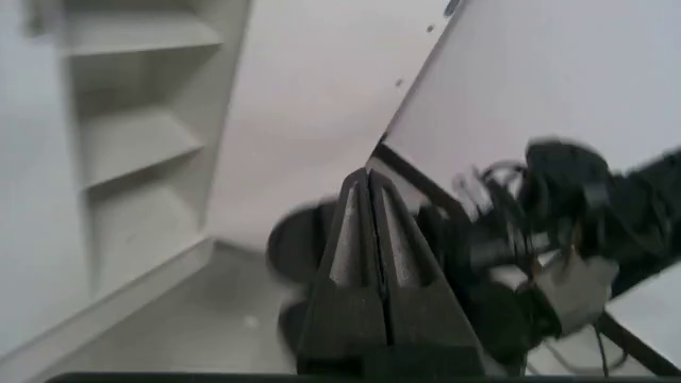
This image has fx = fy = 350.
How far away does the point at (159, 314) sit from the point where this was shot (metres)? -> Approximately 0.617 meters.
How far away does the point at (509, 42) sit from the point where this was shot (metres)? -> Approximately 0.964 meters.
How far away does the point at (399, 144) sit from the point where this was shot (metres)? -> Approximately 1.233 meters.
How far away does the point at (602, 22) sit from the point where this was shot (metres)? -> Approximately 0.821 meters.
